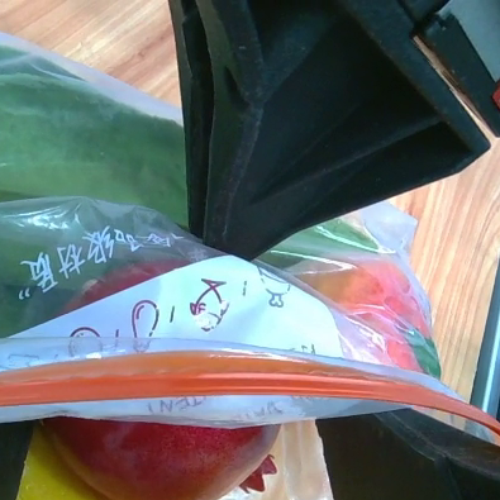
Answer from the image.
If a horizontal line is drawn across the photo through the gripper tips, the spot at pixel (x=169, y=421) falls below it.
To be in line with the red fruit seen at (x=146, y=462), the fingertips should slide 0.2 in to the left.
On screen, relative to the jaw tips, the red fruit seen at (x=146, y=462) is lower.
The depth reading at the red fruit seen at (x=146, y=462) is 4.4 in.
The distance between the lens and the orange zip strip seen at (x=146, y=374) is 3.0 in.
